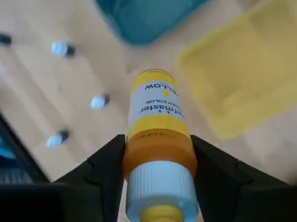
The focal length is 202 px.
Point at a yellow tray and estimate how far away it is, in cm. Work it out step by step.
Pixel: (257, 67)
Opposite edges: (246, 12), (293, 106)
Size in the image = sqrt((293 - 246)^2 + (106 - 12)^2) = 105 px
Physical size: about 15.3 cm
Distance = focal length * physical size / size in the image = 202 * 15.3 / 105 = 29.4 cm
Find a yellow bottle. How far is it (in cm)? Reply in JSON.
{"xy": [154, 120], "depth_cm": 9.3}
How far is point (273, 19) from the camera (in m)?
0.280
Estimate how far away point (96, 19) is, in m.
0.312
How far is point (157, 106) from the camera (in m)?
0.102
